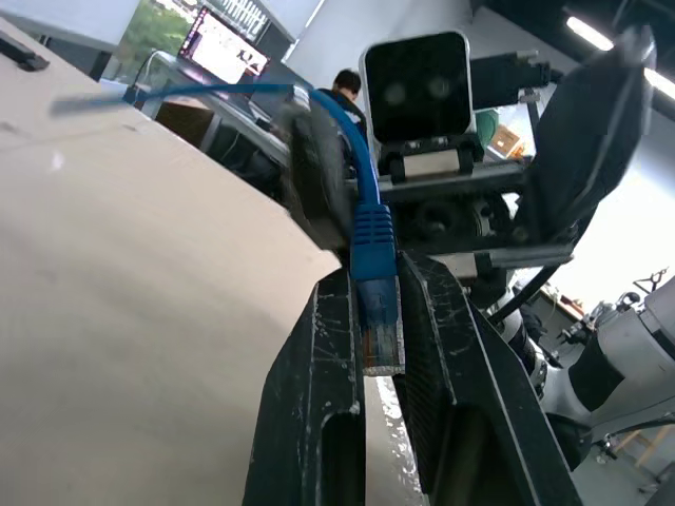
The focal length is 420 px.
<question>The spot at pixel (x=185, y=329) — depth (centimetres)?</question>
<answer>26.8 centimetres.</answer>
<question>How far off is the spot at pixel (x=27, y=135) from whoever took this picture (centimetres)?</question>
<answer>35.1 centimetres.</answer>
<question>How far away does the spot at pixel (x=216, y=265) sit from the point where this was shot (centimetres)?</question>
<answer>36.6 centimetres.</answer>
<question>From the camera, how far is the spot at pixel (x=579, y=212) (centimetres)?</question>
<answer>11.2 centimetres.</answer>
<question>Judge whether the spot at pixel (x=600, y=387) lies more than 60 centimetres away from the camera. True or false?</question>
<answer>False.</answer>
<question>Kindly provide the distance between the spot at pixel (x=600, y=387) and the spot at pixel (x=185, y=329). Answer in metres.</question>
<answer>0.275 metres.</answer>
